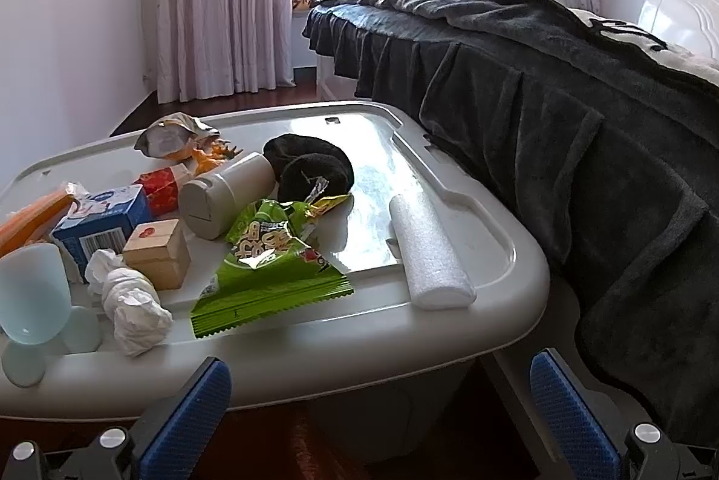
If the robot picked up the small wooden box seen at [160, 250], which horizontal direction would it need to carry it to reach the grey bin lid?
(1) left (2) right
(2)
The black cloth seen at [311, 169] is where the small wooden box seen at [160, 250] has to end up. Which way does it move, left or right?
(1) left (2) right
(2)
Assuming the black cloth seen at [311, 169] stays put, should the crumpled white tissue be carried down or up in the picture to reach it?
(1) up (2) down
(1)
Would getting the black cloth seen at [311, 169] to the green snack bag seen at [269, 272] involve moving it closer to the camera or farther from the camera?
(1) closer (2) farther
(1)
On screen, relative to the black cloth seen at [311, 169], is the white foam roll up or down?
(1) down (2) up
(1)
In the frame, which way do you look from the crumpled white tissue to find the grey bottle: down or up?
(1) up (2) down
(1)
